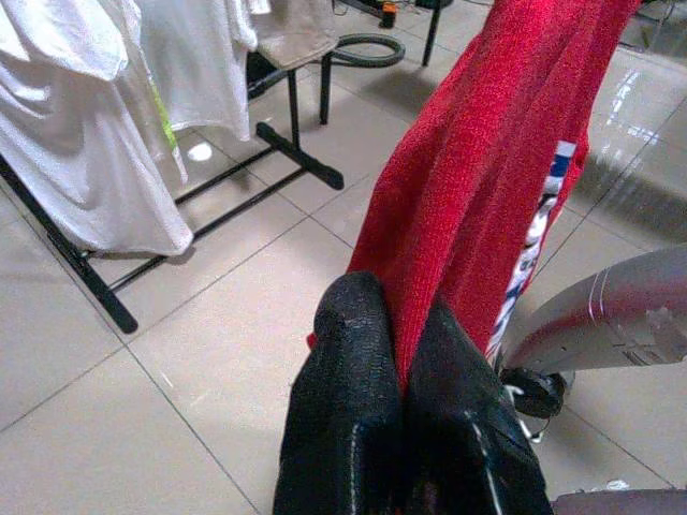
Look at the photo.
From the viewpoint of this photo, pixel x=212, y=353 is 36.2 inches away.
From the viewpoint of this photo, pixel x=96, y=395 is 33.9 inches away.
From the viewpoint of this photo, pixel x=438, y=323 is 2.7 inches away.
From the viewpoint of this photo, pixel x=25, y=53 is 25.1 inches away.
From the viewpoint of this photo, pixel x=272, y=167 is 50.5 inches away.
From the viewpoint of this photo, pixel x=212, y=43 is 33.1 inches away.
